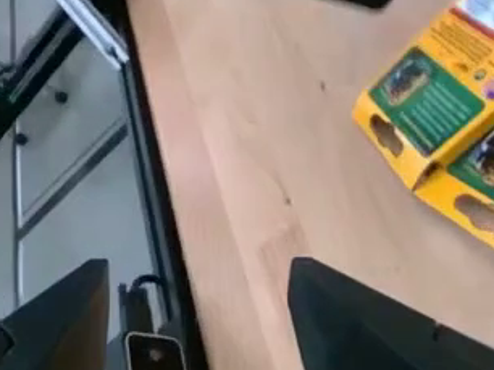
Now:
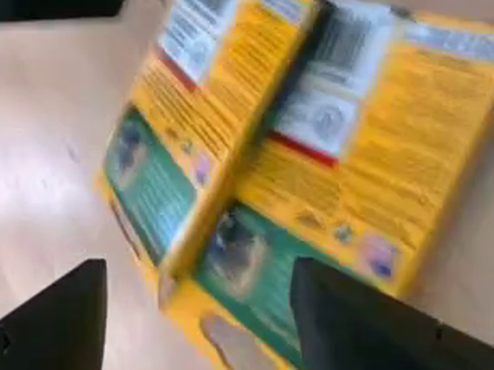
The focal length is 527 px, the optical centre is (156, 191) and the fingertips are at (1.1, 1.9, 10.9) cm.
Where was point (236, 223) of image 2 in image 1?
out of view
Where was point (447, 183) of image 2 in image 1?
out of view
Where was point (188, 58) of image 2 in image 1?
[492, 17]
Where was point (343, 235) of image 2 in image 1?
out of view
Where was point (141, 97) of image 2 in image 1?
[429, 43]
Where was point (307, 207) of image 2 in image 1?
out of view
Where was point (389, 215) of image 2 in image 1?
out of view
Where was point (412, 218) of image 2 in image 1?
out of view
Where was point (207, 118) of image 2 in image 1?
out of view
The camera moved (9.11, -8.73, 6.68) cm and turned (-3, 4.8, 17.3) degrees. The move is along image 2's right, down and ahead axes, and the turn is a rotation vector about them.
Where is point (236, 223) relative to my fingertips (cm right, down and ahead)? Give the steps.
Match in image 1: out of view, so can't triangulate
Estimated depth ≈ 16.6 cm
Right of the camera = (x − centre x) × depth ÷ focal length = (236 − 156) × 16.6 ÷ 527 = 2.5 cm
Down from the camera = (y − centre y) × depth ÷ focal length = (223 − 191) × 16.6 ÷ 527 = 1.0 cm
Offset = (right, down, depth) − fingertips = (2.5, 1.0, 16.6) − (1.1, 1.9, 10.9) = (1.4, -0.9, 5.7) cm
Between the fingers? no
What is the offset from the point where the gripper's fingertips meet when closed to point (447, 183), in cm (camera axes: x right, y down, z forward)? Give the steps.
Match in image 1: out of view, so can't triangulate
Estimated depth ≈ 12.0 cm
Right of the camera = (x − centre x) × depth ÷ focal length = (447 − 156) × 12.0 ÷ 527 = 6.6 cm
Down from the camera = (y − centre y) × depth ÷ focal length = (183 − 191) × 12.0 ÷ 527 = -0.2 cm
Offset = (right, down, depth) − fingertips = (6.6, -0.2, 12.0) − (1.1, 1.9, 10.9) = (5.5, -2.1, 1.1) cm
Between the fingers? no
